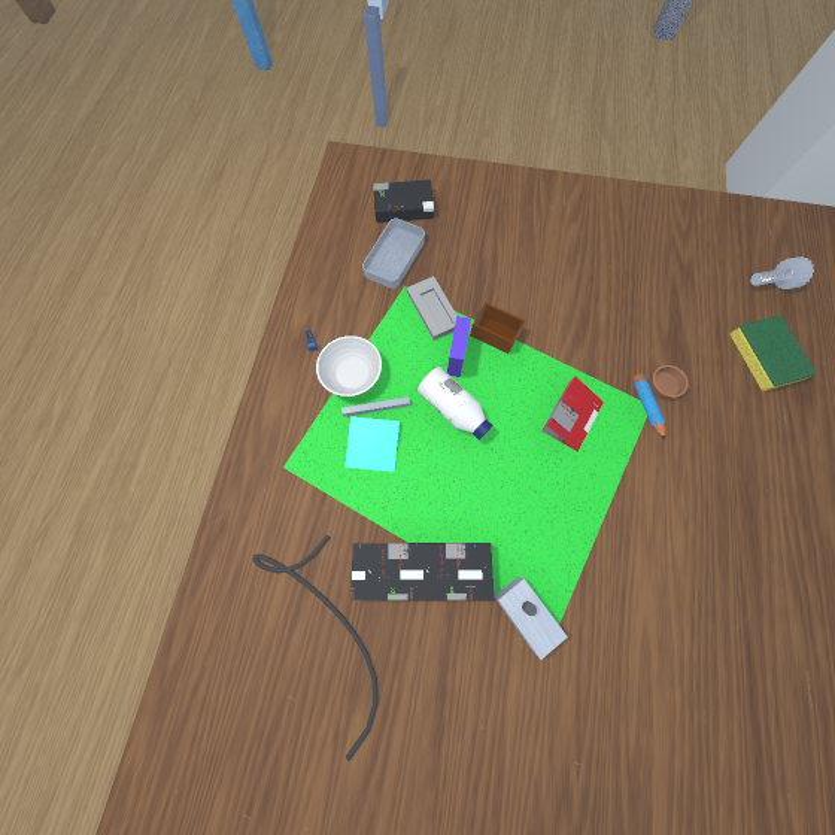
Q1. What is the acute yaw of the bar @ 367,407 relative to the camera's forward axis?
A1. 83 deg

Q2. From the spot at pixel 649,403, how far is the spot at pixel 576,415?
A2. 11.2 cm

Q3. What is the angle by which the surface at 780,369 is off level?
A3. 0 deg

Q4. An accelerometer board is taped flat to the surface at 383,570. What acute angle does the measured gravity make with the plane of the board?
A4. 90 deg

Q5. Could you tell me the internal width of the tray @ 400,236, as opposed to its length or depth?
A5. 6.4 cm

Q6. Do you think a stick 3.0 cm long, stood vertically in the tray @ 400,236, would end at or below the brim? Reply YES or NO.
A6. NO

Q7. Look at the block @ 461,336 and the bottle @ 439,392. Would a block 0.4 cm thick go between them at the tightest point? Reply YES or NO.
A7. YES

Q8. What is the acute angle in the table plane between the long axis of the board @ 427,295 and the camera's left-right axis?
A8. 64 deg

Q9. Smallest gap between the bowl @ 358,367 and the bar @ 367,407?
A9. 1.5 cm

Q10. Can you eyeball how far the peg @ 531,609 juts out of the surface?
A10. 1.6 cm

